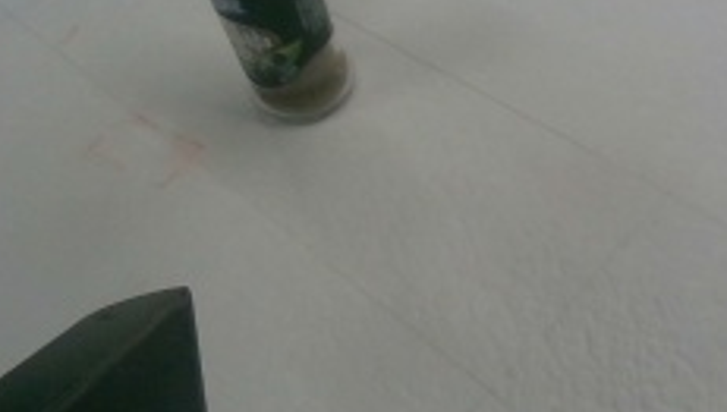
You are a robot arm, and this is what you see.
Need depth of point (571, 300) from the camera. Maybe 203mm.
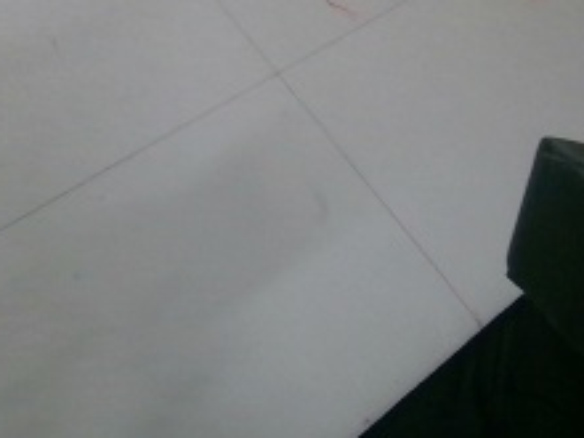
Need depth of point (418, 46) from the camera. Maybe 230mm.
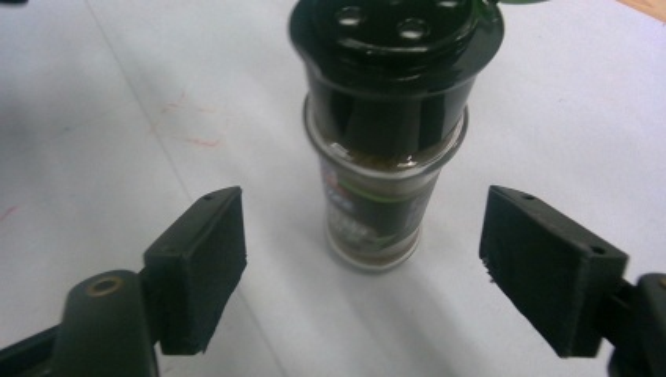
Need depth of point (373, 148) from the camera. Maybe 75mm.
